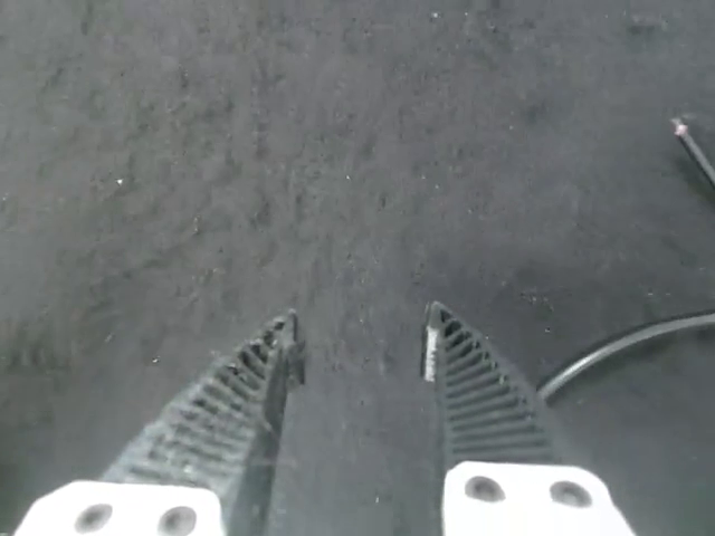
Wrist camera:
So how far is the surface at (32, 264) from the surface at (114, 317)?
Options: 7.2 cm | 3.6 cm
3.6 cm
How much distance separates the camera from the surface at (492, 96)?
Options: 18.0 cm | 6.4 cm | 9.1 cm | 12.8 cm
18.0 cm
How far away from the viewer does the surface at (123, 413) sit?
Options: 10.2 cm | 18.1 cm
18.1 cm
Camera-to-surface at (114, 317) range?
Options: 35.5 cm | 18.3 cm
18.3 cm
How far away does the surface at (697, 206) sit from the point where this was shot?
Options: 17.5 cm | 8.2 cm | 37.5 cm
17.5 cm
